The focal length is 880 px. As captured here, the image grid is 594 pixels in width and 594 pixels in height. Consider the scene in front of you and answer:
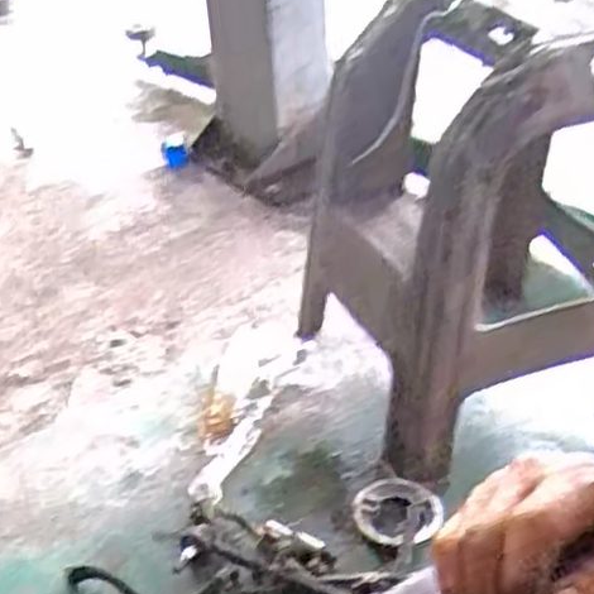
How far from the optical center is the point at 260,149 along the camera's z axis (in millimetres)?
2219

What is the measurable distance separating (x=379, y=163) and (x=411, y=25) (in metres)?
0.25

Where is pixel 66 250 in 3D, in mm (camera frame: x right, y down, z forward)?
(-497, -99, 1892)

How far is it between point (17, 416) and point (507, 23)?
37.79 inches

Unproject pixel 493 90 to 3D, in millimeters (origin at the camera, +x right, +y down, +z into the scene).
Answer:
(238, -249, 1106)

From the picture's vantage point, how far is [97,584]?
1146 mm

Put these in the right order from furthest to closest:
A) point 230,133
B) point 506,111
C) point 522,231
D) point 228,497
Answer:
point 230,133
point 522,231
point 228,497
point 506,111

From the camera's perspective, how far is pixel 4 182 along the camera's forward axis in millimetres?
2121

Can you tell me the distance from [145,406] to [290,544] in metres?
0.43

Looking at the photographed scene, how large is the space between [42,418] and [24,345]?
21.7cm

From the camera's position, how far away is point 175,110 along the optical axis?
2.67 metres

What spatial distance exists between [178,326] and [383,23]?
25.41 inches

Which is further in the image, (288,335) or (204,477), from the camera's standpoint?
(288,335)

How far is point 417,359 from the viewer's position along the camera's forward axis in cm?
132.8

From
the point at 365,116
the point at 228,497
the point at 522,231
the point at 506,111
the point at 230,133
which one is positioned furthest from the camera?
the point at 230,133

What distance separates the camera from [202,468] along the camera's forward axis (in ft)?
4.31

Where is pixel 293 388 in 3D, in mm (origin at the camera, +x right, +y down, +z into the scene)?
(-6, 156, 1483)

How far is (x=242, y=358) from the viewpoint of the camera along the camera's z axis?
5.112ft

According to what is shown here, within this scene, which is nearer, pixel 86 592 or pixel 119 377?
pixel 86 592

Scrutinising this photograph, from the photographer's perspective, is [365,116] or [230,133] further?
[230,133]

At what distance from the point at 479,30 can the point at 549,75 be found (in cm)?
21.8

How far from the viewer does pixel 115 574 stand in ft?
3.80

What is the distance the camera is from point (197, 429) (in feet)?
4.64
